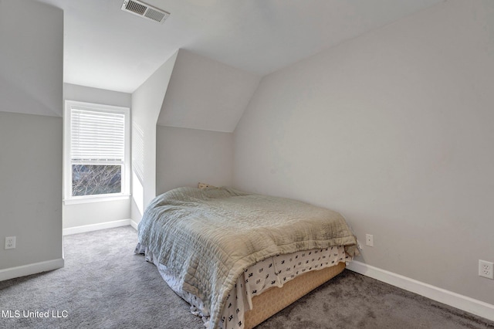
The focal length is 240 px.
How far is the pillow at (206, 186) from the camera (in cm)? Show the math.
Edge pixels: (197, 184), (217, 188)
Real size ~ 30.0 cm
Size in the image = sqrt((217 - 197)**2 + (188 - 184)**2) = 20 px
Distance from the camera = focal length * real size / size in the image = 240 * 30.0 / 20 = 360.0 cm
